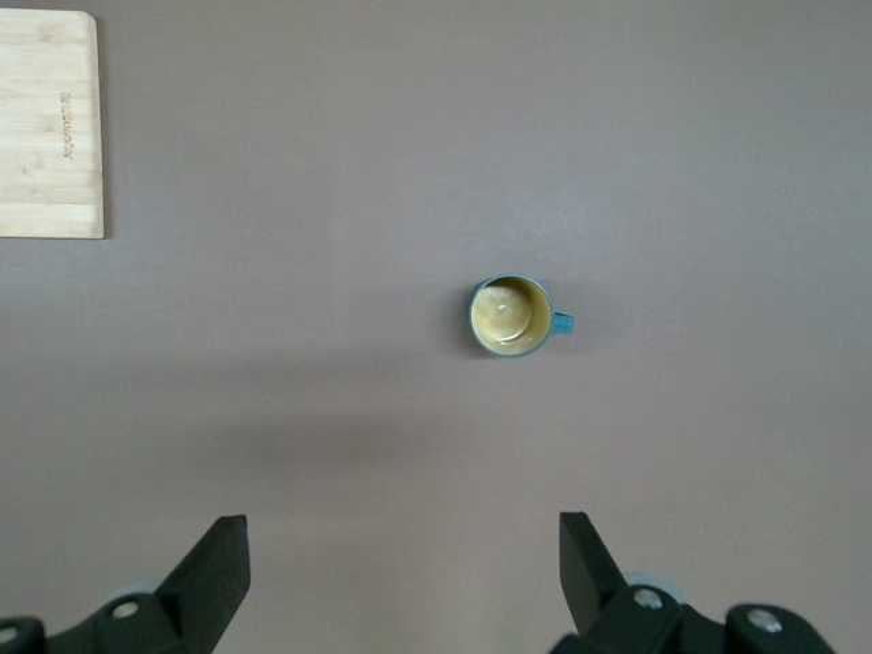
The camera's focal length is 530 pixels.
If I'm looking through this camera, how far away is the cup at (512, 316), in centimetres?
60.2 centimetres

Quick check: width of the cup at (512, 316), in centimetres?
9.2 centimetres

